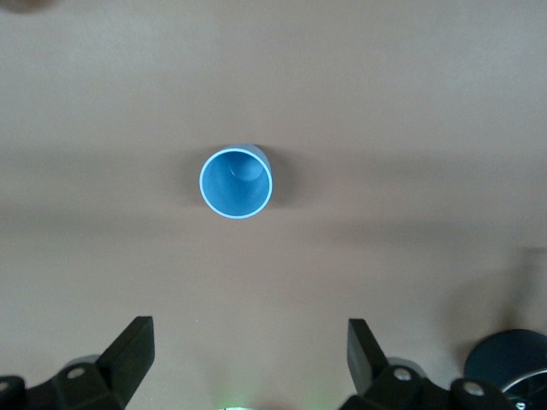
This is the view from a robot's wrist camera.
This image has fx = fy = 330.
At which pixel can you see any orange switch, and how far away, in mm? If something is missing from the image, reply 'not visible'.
not visible

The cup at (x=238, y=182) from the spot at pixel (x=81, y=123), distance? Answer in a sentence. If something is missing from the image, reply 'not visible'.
The cup at (x=238, y=182) and the spot at pixel (x=81, y=123) sit about 224 mm from each other.

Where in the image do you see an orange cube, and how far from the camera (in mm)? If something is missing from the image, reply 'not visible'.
not visible

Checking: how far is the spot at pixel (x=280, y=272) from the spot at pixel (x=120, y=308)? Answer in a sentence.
A string stretched from the spot at pixel (x=280, y=272) to the spot at pixel (x=120, y=308) would measure 274 mm.

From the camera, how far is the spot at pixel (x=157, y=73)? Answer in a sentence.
The camera sees the spot at pixel (x=157, y=73) at a depth of 417 mm.

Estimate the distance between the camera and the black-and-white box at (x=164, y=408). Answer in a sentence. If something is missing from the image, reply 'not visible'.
not visible

